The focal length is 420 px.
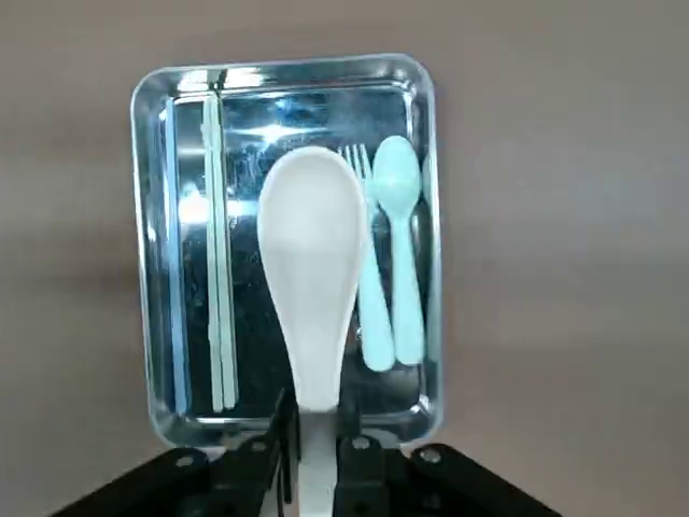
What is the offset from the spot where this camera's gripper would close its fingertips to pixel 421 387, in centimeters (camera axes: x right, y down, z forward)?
(6.2, 3.5, 13.9)

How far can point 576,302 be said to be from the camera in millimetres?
292

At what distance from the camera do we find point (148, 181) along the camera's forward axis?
28.6 cm

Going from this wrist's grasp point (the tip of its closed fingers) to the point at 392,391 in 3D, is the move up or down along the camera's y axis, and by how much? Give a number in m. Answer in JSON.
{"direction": "down", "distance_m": 0.038}

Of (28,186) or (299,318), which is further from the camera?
(28,186)

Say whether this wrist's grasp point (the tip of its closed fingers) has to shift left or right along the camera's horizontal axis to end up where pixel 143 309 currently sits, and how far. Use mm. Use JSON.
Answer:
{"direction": "left", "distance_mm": 129}

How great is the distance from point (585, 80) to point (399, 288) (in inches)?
7.55

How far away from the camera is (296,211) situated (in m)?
0.140

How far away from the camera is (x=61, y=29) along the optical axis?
29.8 centimetres

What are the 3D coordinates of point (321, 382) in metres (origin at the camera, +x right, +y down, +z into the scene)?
(-0.008, 0.042, 0.143)

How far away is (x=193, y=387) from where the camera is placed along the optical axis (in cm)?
30.0

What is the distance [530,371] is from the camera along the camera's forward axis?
0.296m

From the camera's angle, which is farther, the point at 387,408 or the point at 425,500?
the point at 387,408

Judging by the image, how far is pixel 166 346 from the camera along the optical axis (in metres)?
0.296

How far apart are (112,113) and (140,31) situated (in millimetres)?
62

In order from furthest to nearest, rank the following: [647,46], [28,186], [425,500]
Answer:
[28,186], [647,46], [425,500]

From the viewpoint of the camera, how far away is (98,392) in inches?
12.17

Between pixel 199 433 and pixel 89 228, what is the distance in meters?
0.169

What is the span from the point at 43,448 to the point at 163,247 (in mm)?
182

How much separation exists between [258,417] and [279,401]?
18.0cm

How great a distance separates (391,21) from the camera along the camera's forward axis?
11.36 inches

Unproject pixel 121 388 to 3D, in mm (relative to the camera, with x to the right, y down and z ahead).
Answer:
(-167, 95, 308)

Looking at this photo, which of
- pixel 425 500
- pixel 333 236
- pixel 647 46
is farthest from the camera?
pixel 647 46

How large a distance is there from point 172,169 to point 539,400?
0.308 metres

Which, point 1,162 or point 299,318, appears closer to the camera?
point 299,318

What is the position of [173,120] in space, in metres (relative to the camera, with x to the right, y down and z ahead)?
(-0.121, -0.098, 0.291)

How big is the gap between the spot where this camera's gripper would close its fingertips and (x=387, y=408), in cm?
15.4
